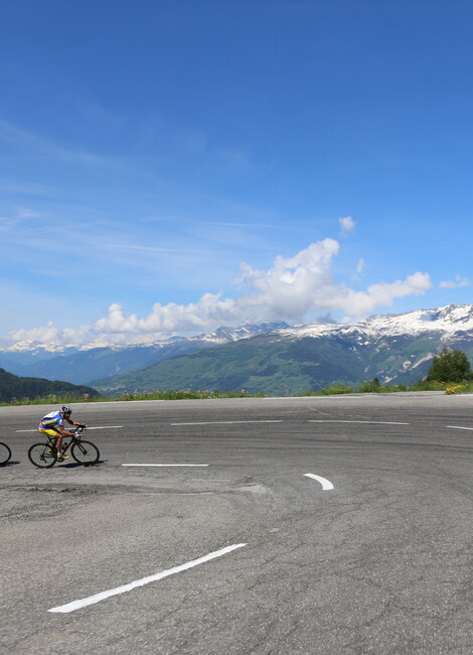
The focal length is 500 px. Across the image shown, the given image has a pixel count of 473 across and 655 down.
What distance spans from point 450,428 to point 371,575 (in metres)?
12.5

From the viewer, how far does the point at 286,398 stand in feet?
85.1

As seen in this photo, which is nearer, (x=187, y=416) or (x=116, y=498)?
(x=116, y=498)

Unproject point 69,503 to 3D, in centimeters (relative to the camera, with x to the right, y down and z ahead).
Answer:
(-295, 311, 877)

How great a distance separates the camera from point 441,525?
6.54m

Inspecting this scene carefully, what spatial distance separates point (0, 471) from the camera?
12930 millimetres

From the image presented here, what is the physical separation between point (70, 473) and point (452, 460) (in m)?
9.32

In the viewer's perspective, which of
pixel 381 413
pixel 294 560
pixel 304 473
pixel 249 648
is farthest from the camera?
pixel 381 413

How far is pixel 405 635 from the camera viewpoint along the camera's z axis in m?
3.75

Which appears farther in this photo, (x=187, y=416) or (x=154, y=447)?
(x=187, y=416)

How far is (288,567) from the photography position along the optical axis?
514 cm

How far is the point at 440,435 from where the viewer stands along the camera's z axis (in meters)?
14.9

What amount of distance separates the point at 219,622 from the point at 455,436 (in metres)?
12.6

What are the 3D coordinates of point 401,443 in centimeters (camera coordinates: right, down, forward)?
(464, 328, 1395)

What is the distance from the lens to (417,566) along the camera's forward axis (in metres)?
5.07

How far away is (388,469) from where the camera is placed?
425 inches

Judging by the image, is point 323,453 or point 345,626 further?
point 323,453

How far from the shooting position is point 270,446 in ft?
47.2

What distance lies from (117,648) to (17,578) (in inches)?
78.4

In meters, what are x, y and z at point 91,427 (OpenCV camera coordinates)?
(-5.64, 3.89, 19.22)

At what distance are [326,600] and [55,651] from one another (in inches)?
87.8

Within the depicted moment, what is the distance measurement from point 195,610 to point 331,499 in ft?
14.9

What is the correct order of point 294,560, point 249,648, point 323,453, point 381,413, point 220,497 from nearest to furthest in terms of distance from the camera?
point 249,648
point 294,560
point 220,497
point 323,453
point 381,413
